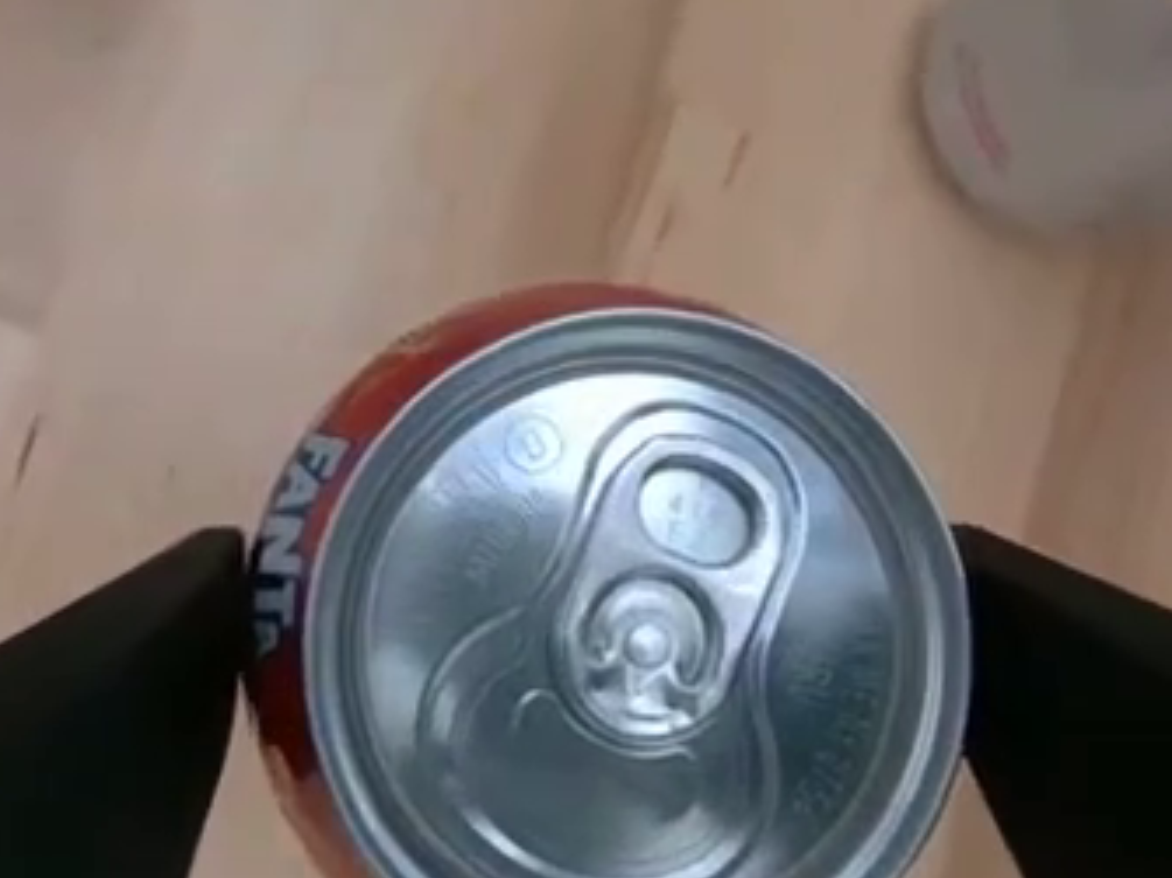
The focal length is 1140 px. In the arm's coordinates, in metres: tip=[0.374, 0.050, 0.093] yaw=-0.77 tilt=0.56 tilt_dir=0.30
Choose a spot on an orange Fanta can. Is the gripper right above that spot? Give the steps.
Orange Fanta can: pixel (603, 627)
Spot straight below the gripper: (602, 565)
Gap right in the image ≈ -0.009 m
Gap up in the image ≈ -0.004 m
Image right, in the arm's axes = (cos(yaw), sin(yaw)) = (cos(-0.77), sin(-0.77)) = (0.718, -0.696)
Image up, in the arm's axes = (-sin(yaw), cos(yaw)) = (0.696, 0.718)
Move = gap right · image right + gap up · image up = -0.009 · (0.718, -0.696) + (-0.004) · (0.696, 0.718) = (-0.009, 0.003) m
Goal = tip + move = (0.374, 0.050) + (-0.009, 0.003) = (0.365, 0.053) m
Distance to move = √((-0.009)² + 0.003²) = 0.009 m
Lined up (within 0.02 m)? 0.009 < 0.02, so yes
